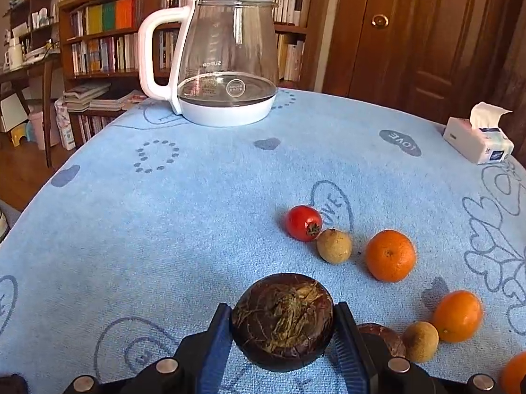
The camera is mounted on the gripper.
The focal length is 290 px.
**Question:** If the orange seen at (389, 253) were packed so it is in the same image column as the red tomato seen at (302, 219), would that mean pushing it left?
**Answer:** Yes

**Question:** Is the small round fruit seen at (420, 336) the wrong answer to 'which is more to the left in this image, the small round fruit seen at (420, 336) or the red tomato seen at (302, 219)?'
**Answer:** Yes

